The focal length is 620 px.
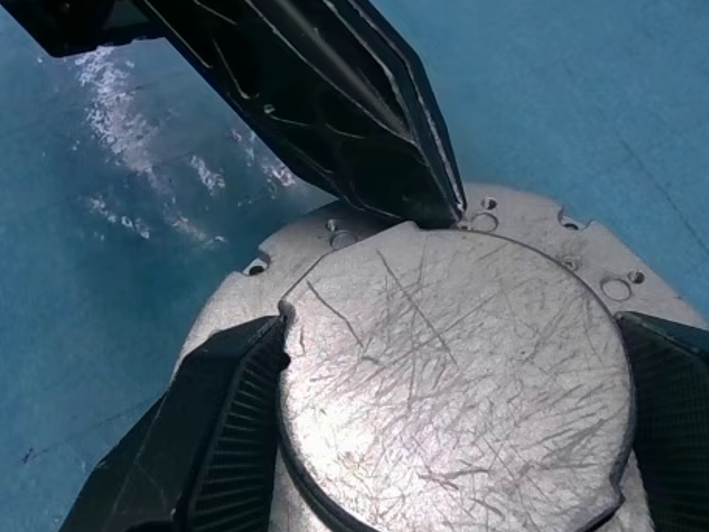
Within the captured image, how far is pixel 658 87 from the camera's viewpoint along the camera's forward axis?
19.3 centimetres

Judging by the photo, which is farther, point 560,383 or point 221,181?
point 221,181

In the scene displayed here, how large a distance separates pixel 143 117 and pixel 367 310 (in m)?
0.131

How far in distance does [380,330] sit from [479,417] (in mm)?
21

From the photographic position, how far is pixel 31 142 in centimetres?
19.4

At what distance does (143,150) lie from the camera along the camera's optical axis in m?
0.189

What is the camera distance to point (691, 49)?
0.207 metres

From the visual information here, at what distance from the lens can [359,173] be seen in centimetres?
11.7

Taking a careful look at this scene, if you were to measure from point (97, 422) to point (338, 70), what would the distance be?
3.68 inches

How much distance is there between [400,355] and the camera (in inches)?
3.74

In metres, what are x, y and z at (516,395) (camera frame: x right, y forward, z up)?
(0.024, 0.089, -0.019)

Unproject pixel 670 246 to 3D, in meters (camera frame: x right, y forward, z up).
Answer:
(0.083, 0.158, 0.005)

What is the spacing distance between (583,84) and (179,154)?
0.131 m

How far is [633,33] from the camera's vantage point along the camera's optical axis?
0.703ft

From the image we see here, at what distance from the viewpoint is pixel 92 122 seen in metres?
0.197

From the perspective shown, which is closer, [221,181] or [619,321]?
[619,321]

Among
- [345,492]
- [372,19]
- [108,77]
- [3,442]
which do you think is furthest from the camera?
[108,77]

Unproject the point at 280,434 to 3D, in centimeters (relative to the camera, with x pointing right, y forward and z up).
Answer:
(-1.1, 9.0, -2.5)

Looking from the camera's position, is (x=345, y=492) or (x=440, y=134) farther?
(x=440, y=134)

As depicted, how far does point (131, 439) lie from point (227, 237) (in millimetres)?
103

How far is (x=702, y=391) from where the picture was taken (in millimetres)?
74

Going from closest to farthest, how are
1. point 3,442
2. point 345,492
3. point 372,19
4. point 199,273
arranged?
point 345,492, point 372,19, point 3,442, point 199,273

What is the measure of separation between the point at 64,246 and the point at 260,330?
100 mm
